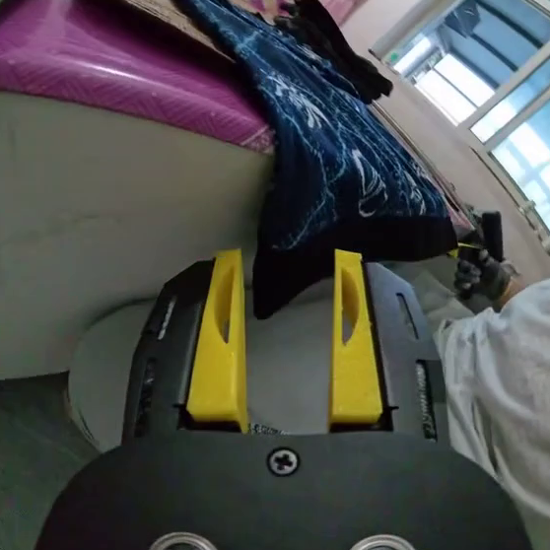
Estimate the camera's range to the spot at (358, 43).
About 149.8 centimetres from the camera.

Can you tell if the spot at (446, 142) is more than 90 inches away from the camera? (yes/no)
no

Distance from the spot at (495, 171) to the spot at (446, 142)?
approx 34.1 centimetres

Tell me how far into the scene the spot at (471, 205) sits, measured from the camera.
That's 128.7 centimetres.

